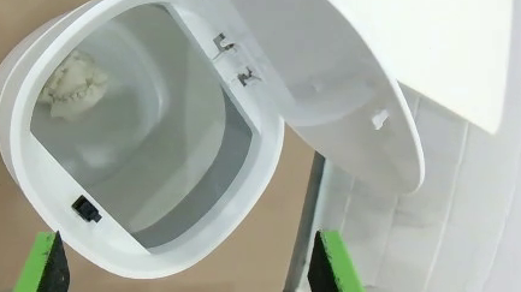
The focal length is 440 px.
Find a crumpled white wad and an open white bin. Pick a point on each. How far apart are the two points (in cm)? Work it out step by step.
Crumpled white wad: pixel (81, 87), depth ~ 30.9 cm
Open white bin: pixel (132, 149), depth ~ 33.8 cm
Difference in the image plane ~ 5.8 cm
Depth difference = 33.8 - 30.9 = 2.9 cm
Straight-line distance = sqrt(difference in the image plane**2 + depth difference**2) = sqrt(5.8**2 + 2.9**2) = 6.5 cm
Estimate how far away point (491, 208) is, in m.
1.068
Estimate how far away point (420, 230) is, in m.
1.275
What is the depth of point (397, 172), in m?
0.144
